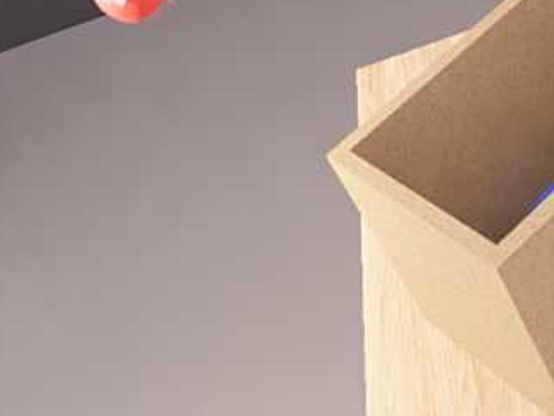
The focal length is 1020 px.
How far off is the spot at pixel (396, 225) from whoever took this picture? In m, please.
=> 0.770 metres
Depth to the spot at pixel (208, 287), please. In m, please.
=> 2.454 metres
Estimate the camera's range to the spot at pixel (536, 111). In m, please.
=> 0.875 metres
